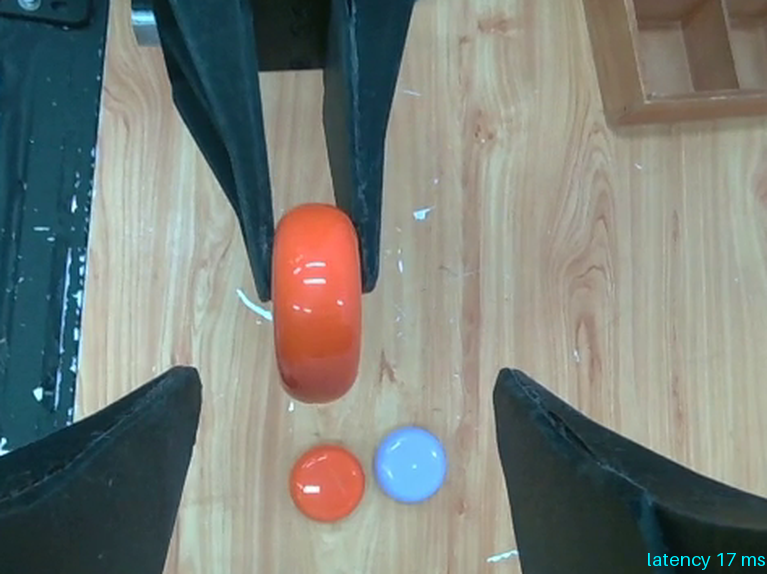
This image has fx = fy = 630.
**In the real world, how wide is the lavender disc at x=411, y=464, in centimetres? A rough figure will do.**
roughly 5 cm

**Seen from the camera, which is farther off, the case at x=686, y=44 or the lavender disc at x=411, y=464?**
the case

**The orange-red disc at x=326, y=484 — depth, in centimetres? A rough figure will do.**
roughly 41 cm

